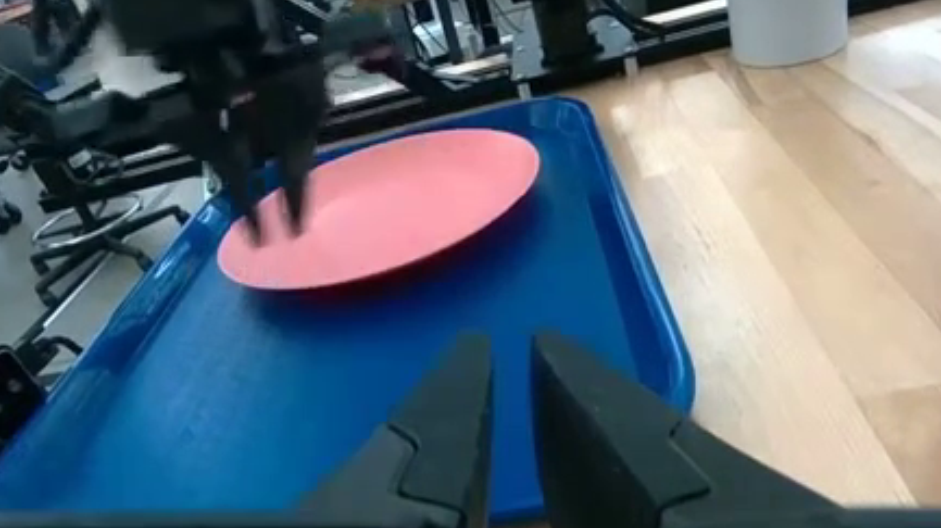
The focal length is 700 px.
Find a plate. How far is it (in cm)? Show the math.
Location: (405, 196)
Opposite edges: (220, 262), (538, 156)
Size in the image = sqrt((538 - 220)**2 + (262 - 156)**2) = 335 px
True size ~ 25.3 cm
Distance = focal length * true size / size in the image = 700 * 25.3 / 335 = 52.9 cm
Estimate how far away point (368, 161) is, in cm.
63.9
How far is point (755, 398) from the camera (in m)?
0.296
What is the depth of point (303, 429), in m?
0.358
